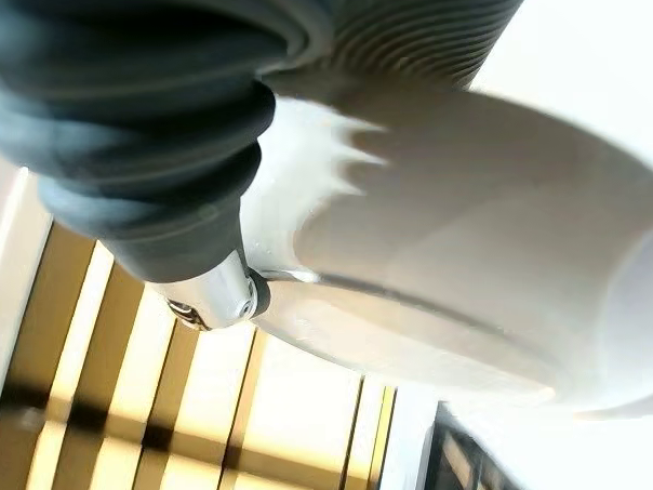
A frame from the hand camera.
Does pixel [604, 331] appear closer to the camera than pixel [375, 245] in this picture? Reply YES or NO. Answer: NO
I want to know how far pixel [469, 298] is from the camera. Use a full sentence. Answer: The estimated depth of pixel [469, 298] from the camera is 4.2 in.
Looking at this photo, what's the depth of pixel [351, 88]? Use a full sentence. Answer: Seen from the camera, pixel [351, 88] lies at a depth of 3.5 in.
